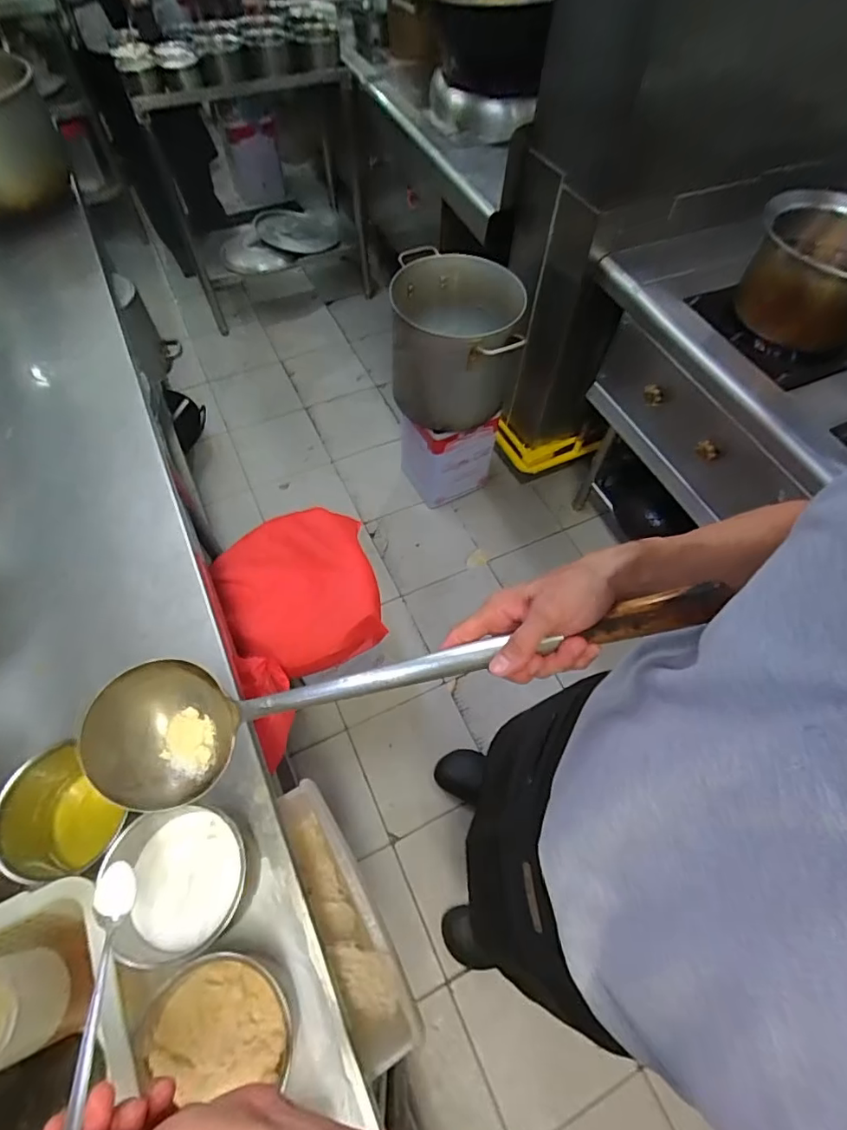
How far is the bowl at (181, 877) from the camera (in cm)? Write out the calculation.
Endpoints: (171, 810), (171, 964)
Actual size ≈ 14.4 cm
Apparent size = 964 - 810 = 154 px
Focal length ≈ 520 px
Depth = focal length × actual size / apparent size = 520 × 14.4 / 154 = 48.6 cm
